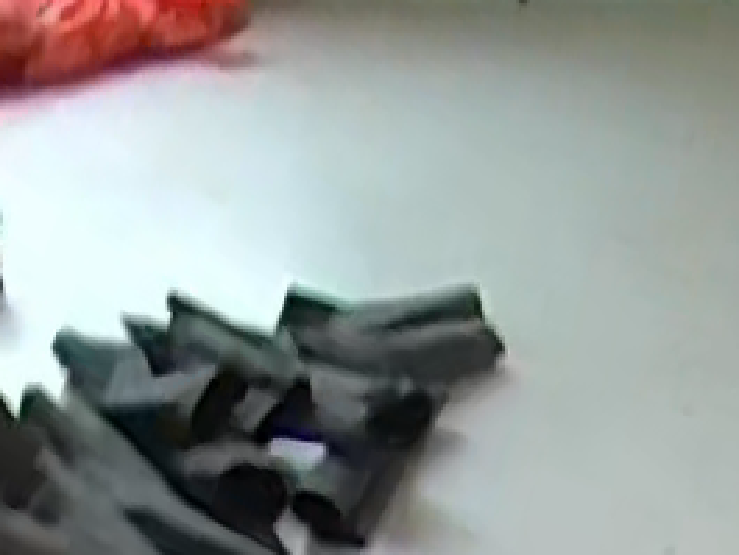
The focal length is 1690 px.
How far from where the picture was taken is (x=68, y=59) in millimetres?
1168

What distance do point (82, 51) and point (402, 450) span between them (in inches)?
22.11

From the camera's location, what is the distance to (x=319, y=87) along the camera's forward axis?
1.142m

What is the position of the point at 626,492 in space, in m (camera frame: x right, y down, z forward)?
(0.107, 0.089, 0.694)

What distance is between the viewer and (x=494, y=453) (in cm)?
72.5

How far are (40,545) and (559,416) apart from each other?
0.303 metres

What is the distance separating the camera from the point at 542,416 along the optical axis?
750 millimetres

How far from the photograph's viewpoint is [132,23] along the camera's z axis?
1158 millimetres

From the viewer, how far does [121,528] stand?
0.588 metres

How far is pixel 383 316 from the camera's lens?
0.792 m

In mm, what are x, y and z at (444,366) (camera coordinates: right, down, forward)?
(35, 42, 791)

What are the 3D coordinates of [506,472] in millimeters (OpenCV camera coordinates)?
(58, 82, 708)

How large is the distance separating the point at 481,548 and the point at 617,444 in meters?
0.082

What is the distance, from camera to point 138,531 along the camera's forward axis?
59.2 centimetres

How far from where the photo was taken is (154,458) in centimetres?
68.6

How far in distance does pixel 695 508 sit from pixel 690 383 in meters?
0.094
